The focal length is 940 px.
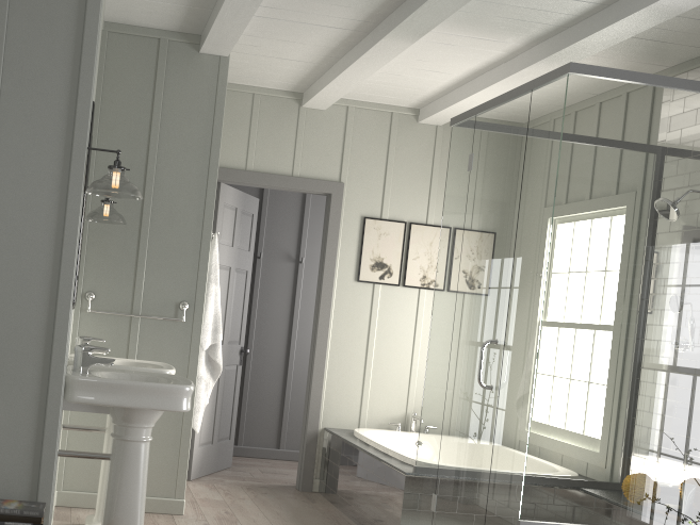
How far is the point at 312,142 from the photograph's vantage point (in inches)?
264

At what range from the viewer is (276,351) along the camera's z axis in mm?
7909

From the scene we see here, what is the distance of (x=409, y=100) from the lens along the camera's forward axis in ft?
21.9

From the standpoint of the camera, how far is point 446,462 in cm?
468

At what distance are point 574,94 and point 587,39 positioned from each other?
2.88 feet

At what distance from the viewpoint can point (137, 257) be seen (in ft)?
17.5

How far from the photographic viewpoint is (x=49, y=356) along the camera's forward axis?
349cm

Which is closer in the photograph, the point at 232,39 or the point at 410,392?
the point at 232,39

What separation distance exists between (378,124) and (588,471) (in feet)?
11.4

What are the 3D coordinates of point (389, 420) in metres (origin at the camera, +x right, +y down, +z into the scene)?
(0.28, 1.13, 6.79)

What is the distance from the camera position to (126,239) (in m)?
5.31

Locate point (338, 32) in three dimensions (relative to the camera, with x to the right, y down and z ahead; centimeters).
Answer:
(-7, -124, 523)

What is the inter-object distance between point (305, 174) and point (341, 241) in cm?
54

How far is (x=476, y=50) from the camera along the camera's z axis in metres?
5.41

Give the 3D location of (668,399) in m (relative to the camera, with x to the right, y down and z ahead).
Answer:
(1.31, 0.58, 4.11)

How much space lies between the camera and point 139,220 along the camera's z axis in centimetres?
534

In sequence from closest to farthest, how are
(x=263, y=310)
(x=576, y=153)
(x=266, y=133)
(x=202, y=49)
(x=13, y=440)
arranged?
(x=13, y=440), (x=576, y=153), (x=202, y=49), (x=266, y=133), (x=263, y=310)

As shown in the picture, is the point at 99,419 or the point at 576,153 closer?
the point at 576,153

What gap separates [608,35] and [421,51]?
1.14 metres

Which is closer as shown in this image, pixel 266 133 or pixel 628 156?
pixel 628 156

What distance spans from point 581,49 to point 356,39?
3.88 ft

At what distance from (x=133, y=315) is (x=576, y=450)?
254cm

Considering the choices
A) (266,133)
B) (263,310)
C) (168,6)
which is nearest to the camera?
(168,6)
